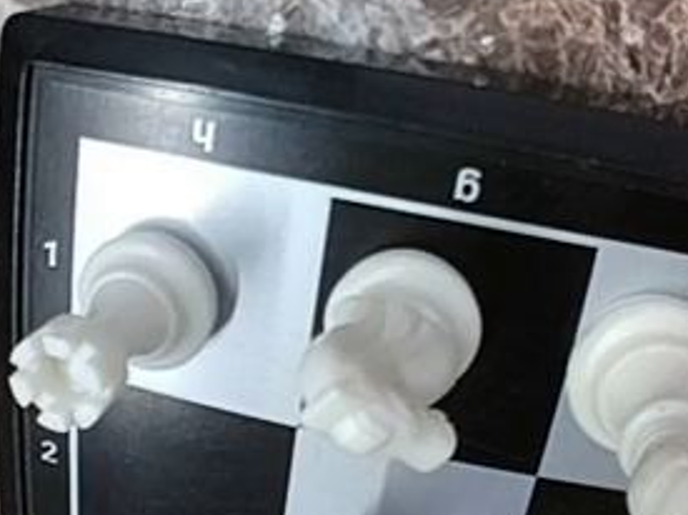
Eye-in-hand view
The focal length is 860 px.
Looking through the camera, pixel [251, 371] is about 4 inches away.
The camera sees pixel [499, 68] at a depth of 4 inches.
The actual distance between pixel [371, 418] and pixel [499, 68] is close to 2 inches.
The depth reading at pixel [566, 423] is 4 inches.
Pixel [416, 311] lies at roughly 4 inches from the camera.
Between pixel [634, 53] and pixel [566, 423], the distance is 2 inches.
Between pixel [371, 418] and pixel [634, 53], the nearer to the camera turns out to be pixel [371, 418].
